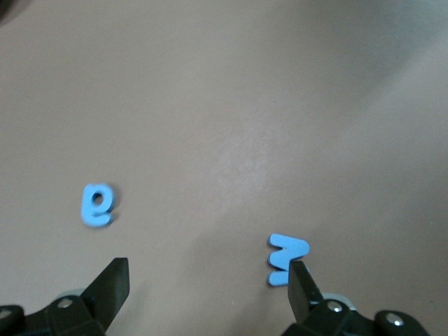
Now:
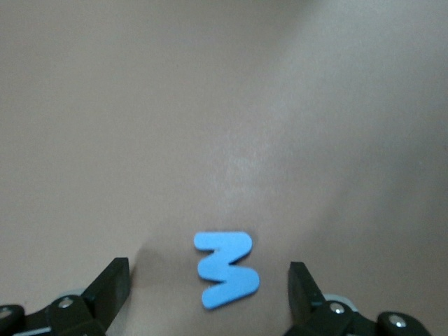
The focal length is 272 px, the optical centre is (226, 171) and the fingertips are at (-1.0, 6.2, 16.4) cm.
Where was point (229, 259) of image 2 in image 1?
[291, 256]
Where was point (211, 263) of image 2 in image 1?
[279, 256]
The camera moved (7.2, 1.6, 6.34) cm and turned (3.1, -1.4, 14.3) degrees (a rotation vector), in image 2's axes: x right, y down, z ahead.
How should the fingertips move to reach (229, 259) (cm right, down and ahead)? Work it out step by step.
Same point in image 1: (291, 256)
Lens distortion: small
Corrected for the turn = (291, 256) rotated by (-3.1, 1.4, -14.3) degrees = (321, 253)
Parallax in x = 321 − 229 = 92 px
Pixels from centre = 321 − 226 = 95 px
Depth = (focal length × move right − pixels from centre × move ahead) / parallax = (272 × 7.2 − 95 × 6.34) / 92 = (1958.4 − 602.3) / 92 = 1356.1 / 92 = 14.7 cm
Right of the camera = (x − centre x) × depth / focal length = (229 − 226) × 14.7 / 272 = 0.2 cm
Down from the camera = (y − centre y) × depth / focal length = (259 − 171) × 14.7 / 272 = 4.8 cm
From the fingertips = (right, down, depth) − fingertips = (0.2, 4.8, 14.7) − (-1.0, 6.2, 16.4) = (1.2, -1.4, -1.7) cm
Would the fingertips close on that exact spot? maybe
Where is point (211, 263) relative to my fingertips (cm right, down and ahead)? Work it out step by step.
Same point in image 1: (279, 256)
Lens distortion: small
Corrected for the turn = (279, 256) rotated by (-3.1, 1.4, -14.3) degrees = (309, 256)
Parallax in x = 309 − 211 = 98 px
Pixels from centre = 309 − 226 = 83 px
Depth = (focal length × move right − pixels from centre × move ahead) / parallax = (272 × 7.2 − 83 × 6.34) / 98 = (1958.4 − 526.22) / 98 = 1432.18 / 98 = 14.6 cm
Right of the camera = (x − centre x) × depth / focal length = (211 − 226) × 14.6 / 272 = -0.8 cm
Down from the camera = (y − centre y) × depth / focal length = (263 − 171) × 14.6 / 272 = 4.9 cm
From the fingertips = (right, down, depth) − fingertips = (-0.8, 4.9, 14.6) − (-1.0, 6.2, 16.4) = (0.2, -1.3, -1.8) cm
Would the fingertips close on that exact spot? maybe
